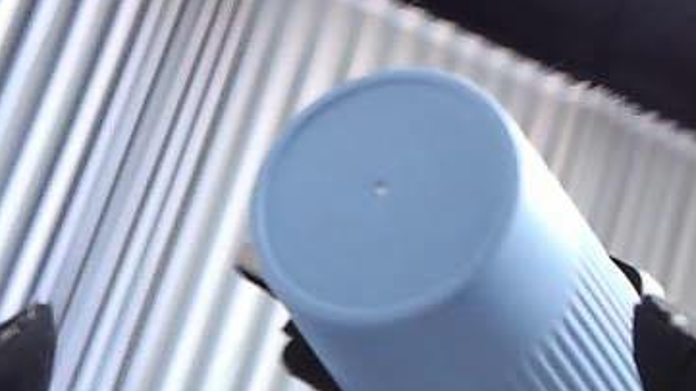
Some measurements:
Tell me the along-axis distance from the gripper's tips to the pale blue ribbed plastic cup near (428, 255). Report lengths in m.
Roughly 0.064 metres
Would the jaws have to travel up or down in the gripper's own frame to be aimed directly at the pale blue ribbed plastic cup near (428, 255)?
Down
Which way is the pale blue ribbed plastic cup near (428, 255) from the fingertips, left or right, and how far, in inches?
Right 0.7 inches
